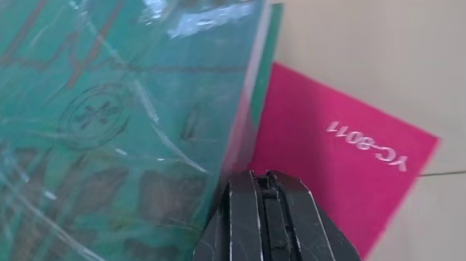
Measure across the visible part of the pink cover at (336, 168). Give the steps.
Actual size ≈ 5.1 cm
Edges: (258, 132), (403, 199)
Size in pixels = √((403 − 258)² + (199 − 132)²) = 160 px
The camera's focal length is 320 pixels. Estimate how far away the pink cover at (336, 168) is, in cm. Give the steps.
Distance = focal length × actual size ÷ size in pixels = 320 × 5.1 ÷ 160 = 10.2 cm
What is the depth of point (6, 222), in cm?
10.4
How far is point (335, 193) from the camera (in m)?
0.104
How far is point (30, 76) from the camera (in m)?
0.133
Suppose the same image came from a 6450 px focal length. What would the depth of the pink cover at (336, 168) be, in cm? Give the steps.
Distance = focal length × actual size ÷ size in pixels = 6450 × 5.1 ÷ 160 = 205.6 cm
